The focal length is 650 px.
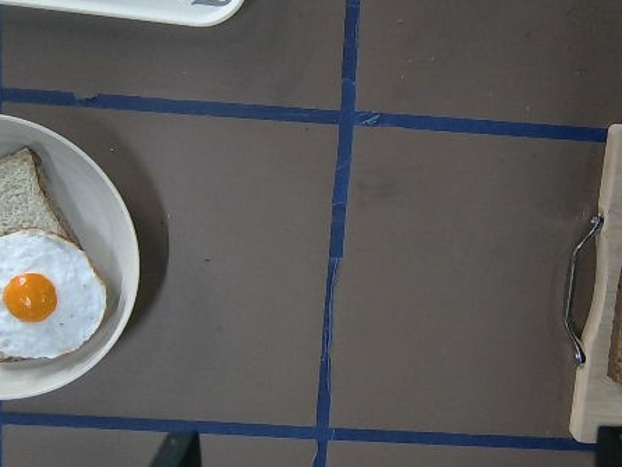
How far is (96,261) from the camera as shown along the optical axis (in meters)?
0.476

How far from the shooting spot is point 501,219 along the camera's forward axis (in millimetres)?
468

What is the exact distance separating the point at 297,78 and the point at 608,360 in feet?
1.004

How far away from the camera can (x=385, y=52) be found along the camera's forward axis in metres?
0.448

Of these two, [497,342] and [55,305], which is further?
[497,342]

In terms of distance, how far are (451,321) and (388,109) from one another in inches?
6.45

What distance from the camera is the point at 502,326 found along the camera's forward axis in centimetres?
48.3

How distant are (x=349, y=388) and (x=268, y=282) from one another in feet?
0.334

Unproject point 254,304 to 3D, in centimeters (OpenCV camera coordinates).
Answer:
(-4.1, 5.2, 48.2)

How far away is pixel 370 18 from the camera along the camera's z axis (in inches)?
17.49

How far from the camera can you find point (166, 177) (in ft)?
1.531

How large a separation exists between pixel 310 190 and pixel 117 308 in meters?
0.159

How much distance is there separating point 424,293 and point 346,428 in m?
0.120

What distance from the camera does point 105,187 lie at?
44.4 cm

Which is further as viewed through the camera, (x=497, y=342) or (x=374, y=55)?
(x=497, y=342)

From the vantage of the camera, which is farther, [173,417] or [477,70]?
[173,417]

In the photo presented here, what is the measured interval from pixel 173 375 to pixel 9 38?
26.5cm

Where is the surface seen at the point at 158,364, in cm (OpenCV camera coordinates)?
(-11.3, 9.7, 49.2)

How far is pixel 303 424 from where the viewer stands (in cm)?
49.9

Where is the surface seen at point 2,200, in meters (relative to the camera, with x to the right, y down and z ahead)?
(-0.210, -0.023, 0.453)

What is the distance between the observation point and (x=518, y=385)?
0.491 metres
